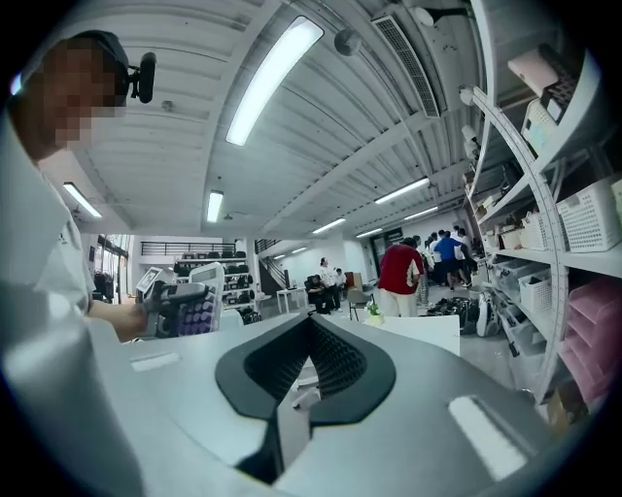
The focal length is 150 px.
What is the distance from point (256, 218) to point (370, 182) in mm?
3168

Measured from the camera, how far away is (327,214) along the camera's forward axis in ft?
14.754

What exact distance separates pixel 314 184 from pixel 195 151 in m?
2.059

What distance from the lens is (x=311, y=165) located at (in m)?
2.280

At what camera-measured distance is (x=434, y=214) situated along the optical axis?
454.3 centimetres

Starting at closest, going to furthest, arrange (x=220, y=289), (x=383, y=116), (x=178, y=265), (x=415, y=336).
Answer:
(x=220, y=289) → (x=415, y=336) → (x=383, y=116) → (x=178, y=265)

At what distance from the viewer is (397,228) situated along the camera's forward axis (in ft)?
16.426

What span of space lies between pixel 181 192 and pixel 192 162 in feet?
2.976

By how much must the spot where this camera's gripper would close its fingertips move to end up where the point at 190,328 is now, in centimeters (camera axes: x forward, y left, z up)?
(9.1, 21.3, -10.2)

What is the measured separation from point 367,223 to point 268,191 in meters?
3.841

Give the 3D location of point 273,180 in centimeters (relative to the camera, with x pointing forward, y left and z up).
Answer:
(249.8, 68.9, 115.1)

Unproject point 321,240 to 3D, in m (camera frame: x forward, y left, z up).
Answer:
(5.366, -0.359, 0.109)

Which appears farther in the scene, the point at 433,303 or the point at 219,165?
the point at 433,303

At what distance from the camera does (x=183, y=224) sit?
3.260 m

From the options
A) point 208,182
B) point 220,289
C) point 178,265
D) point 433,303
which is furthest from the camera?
point 178,265

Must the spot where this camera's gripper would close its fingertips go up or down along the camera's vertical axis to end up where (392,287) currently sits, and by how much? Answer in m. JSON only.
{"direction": "down", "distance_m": 0.503}

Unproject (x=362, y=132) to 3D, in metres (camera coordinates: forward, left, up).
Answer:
(1.683, -0.714, 1.537)

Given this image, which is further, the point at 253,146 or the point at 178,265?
the point at 178,265

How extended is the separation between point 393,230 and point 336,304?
340.4 centimetres

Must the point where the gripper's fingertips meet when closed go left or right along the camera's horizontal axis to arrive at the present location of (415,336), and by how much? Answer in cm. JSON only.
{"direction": "right", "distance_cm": 61.6}

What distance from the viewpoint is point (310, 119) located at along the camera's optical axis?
1.440 meters

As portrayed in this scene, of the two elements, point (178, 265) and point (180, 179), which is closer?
point (180, 179)

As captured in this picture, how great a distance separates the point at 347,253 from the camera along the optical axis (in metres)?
4.845

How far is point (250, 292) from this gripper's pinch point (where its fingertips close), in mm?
4199

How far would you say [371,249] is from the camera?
17.592 feet

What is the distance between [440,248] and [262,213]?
16.116ft

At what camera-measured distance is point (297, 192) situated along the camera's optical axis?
306.0 cm
